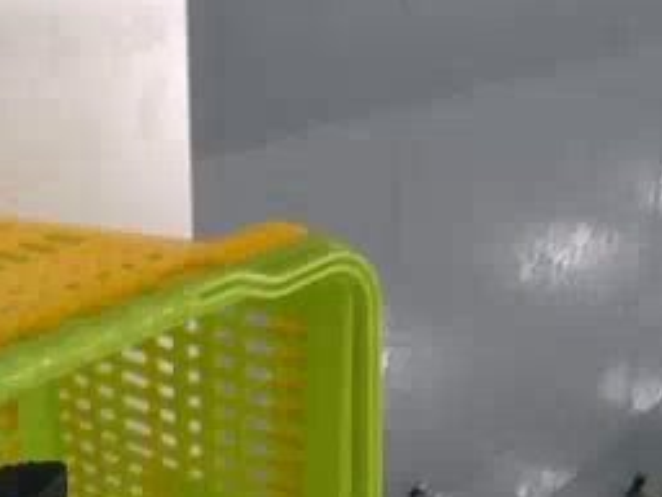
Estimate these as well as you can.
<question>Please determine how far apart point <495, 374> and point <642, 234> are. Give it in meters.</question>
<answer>My estimate is 0.774m.</answer>
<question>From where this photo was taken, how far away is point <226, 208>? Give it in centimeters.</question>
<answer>Roughly 162.2cm.</answer>
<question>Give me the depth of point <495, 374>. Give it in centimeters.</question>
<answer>Estimated at 243.1cm.</answer>
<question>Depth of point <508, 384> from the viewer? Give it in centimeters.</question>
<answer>It's 249.3cm away.</answer>
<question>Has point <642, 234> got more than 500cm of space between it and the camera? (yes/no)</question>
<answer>No</answer>
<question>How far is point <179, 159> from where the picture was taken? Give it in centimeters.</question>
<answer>58.7cm or so.</answer>
